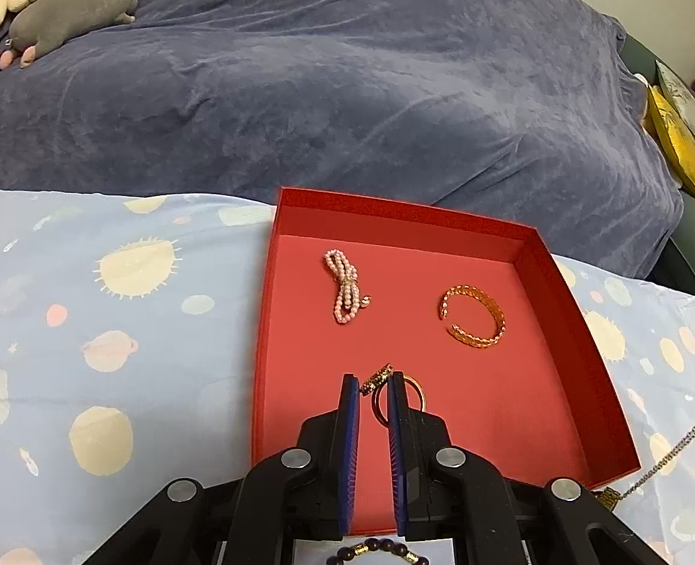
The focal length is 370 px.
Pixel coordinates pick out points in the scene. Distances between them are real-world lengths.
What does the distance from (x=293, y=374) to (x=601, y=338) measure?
312mm

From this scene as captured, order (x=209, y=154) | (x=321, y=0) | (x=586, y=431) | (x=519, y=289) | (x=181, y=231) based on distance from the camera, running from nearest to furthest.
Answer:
(x=586, y=431), (x=181, y=231), (x=519, y=289), (x=209, y=154), (x=321, y=0)

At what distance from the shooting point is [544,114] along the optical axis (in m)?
0.82

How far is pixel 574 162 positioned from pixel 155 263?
897mm

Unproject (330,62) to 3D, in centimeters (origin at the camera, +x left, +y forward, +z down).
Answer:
(4.3, 68.8, -46.4)

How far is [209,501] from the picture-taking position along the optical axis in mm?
67

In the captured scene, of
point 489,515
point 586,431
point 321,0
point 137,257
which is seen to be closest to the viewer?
point 489,515

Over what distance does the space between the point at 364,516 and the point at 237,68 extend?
75.1 centimetres

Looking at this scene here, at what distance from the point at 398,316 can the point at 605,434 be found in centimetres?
18.5

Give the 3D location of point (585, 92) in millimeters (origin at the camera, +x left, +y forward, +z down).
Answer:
(-788, 946, -658)

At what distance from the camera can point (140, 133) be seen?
64.4cm

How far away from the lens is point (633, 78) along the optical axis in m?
0.99

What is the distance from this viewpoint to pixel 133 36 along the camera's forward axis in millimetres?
652

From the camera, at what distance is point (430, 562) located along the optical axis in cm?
16.4

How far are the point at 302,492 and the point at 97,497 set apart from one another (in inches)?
6.63

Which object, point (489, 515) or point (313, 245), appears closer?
point (489, 515)

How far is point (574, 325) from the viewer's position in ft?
0.86

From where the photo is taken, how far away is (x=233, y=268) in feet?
0.92

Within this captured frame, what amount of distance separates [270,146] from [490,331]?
575 mm

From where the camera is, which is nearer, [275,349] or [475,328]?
[275,349]

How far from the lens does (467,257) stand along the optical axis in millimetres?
345

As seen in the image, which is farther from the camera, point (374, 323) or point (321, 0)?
point (321, 0)

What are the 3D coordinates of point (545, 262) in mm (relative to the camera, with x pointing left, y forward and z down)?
(-181, 308, -20)
